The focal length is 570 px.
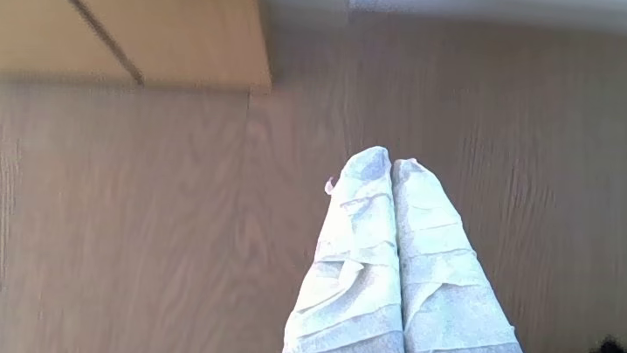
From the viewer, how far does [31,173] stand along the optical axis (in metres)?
0.695

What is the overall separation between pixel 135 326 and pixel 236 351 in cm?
12.2

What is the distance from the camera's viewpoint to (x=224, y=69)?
2.118 ft

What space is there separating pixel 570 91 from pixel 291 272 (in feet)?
1.420

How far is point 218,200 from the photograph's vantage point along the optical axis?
27.52 inches

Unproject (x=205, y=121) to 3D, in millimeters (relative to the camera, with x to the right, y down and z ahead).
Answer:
(-134, -69, 715)

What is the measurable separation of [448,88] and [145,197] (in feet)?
1.329

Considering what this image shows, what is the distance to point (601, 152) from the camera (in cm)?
72.4

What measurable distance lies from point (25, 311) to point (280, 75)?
1.367ft

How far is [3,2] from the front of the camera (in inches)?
19.89

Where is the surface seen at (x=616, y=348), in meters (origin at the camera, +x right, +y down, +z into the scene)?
(0.283, 0.161, 0.514)

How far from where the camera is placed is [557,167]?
719 mm

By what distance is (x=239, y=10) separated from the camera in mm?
502

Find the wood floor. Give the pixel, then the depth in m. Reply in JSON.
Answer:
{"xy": [34, 265], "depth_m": 0.678}

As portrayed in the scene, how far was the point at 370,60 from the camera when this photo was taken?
0.735 m
